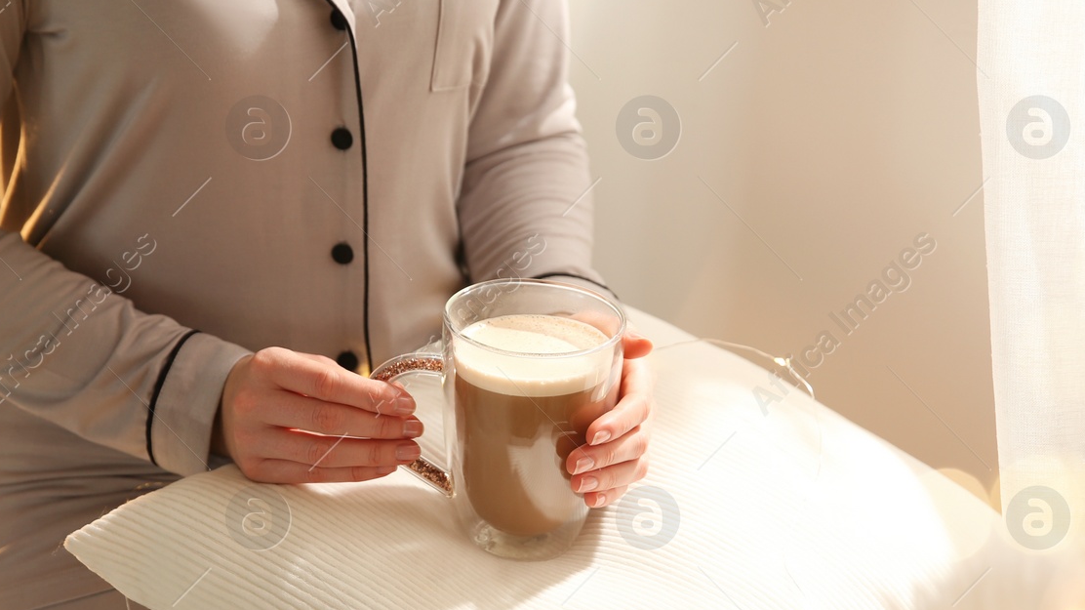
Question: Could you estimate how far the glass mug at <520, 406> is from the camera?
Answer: Depth: 727 millimeters.

